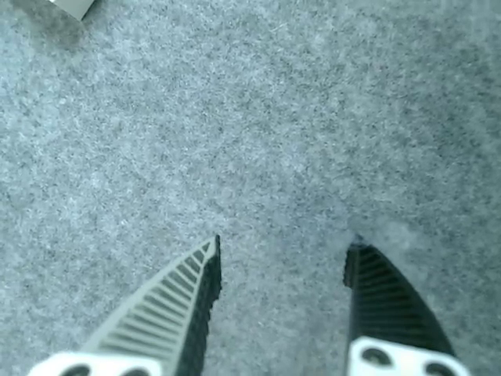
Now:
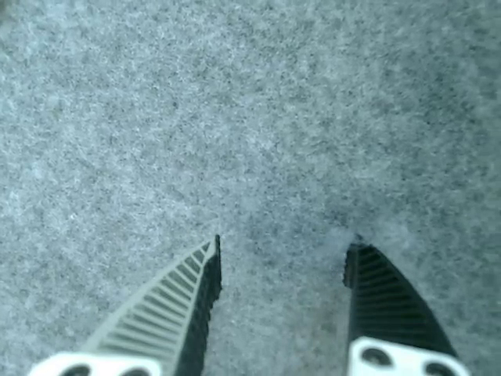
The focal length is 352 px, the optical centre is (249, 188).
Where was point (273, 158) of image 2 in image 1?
[303, 180]
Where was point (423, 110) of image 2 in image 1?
[436, 145]
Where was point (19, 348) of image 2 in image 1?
[65, 339]
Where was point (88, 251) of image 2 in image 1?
[135, 253]
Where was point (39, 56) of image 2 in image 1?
[105, 82]
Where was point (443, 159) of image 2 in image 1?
[452, 187]
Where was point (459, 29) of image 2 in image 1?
[470, 77]
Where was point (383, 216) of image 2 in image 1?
[398, 235]
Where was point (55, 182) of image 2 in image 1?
[110, 192]
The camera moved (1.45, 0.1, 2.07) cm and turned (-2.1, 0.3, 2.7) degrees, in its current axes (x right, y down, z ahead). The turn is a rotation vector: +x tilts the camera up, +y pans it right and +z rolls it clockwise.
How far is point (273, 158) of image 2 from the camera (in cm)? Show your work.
Match in image 1: (303, 180)
Lens distortion: small
Corrected for the turn = (303, 180) rotated by (2.1, -0.3, -2.7) degrees = (300, 165)
Disparity in x = 300 - 273 = 27 px
Pixels from centre = 300 - 249 = 51 px
Depth = (focal length × move right - pixels from centre × move ahead) / disparity = (352 × 1.45 - 51 × 2.07) / 27 = (510.4 - 105.57) / 27 = 404.83 / 27 = 15.0 cm
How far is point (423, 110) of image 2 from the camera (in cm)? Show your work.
Match in image 1: (436, 145)
Lens distortion: small
Corrected for the turn = (436, 145) rotated by (2.1, -0.3, -2.7) degrees = (432, 123)
Disparity in y = 123 - 110 = 13 px
Pixels from centre = 123 - 188 = -65 px
Depth = (focal length × move down - pixels from centre × move ahead) / disparity = (352 × 0.1 - (-65) × 2.07) / 13 = (35.2 - (-134.55)) / 13 = 169.75 / 13 = 13.1 cm
